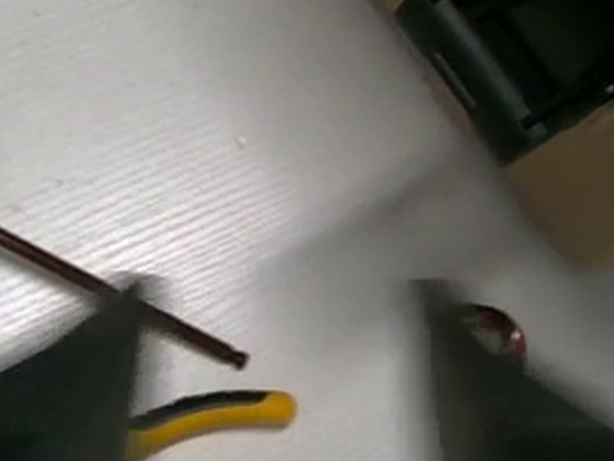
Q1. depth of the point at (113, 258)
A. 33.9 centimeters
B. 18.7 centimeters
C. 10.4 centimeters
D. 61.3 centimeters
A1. A

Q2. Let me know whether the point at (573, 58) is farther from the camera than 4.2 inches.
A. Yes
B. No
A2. A

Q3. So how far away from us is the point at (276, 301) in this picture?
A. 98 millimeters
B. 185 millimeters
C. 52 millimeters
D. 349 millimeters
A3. D

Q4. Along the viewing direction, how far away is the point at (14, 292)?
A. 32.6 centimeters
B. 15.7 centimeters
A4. A

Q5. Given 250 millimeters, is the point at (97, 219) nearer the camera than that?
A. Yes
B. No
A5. B

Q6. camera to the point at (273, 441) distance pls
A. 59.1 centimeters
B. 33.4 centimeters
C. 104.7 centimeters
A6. B

